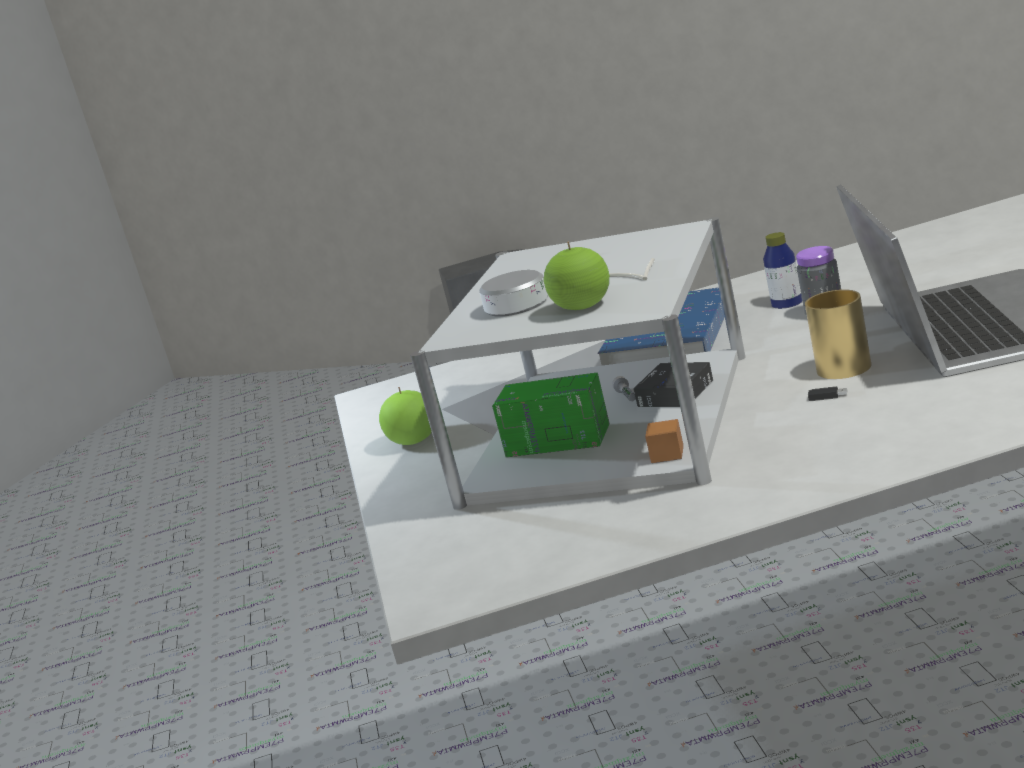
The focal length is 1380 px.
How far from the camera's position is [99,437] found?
17.911 feet

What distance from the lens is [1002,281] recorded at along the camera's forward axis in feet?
6.670

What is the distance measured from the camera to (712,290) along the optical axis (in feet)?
7.407

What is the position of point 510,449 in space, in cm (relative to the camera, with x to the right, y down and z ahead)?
(-0.2, 8.7, 184.2)

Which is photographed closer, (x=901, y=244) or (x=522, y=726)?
(x=901, y=244)

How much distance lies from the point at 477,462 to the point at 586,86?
118.10 inches

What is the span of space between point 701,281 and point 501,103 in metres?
0.925

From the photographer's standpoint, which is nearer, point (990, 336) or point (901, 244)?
point (990, 336)

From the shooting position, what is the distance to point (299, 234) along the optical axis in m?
5.382

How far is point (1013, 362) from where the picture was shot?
5.859ft

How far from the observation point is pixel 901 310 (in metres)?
1.905

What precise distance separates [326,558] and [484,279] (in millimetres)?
2129

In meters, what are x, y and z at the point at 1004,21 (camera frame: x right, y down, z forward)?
(1.426, -1.050, 4.008)

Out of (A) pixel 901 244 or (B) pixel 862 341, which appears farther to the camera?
(A) pixel 901 244

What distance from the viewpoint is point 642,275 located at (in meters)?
1.768

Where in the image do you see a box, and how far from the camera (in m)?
(551,415), 1.807 m

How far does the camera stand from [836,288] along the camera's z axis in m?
2.083

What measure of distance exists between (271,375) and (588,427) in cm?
403.2
